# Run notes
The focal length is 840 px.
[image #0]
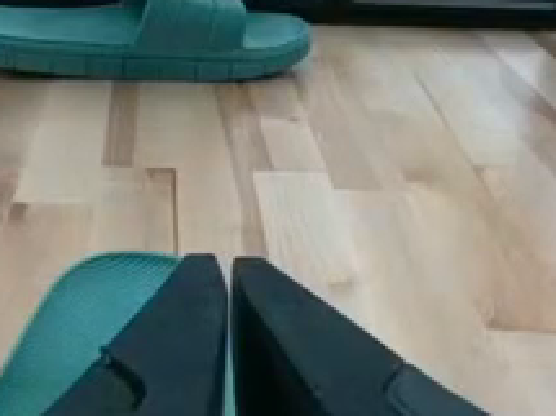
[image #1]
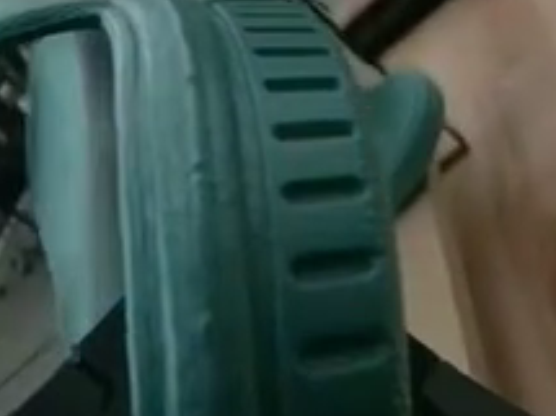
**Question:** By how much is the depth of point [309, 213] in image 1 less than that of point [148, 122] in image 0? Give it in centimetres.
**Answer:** 45.7 centimetres

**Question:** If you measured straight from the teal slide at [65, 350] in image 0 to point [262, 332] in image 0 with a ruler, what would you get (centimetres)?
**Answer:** 20.2 centimetres

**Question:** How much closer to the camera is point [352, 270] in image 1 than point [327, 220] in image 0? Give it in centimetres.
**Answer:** 38.2 centimetres

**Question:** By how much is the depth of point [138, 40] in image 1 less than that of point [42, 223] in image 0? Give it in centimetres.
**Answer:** 34.3 centimetres

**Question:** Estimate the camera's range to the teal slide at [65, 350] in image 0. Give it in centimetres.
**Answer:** 27.3 centimetres

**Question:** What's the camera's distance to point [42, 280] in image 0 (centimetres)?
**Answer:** 38.0 centimetres

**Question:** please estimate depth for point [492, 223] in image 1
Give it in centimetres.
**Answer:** 43.1 centimetres

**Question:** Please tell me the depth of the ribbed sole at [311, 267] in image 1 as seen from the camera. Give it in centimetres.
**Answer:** 6.8 centimetres

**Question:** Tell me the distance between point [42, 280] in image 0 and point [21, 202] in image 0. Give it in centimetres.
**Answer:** 6.9 centimetres

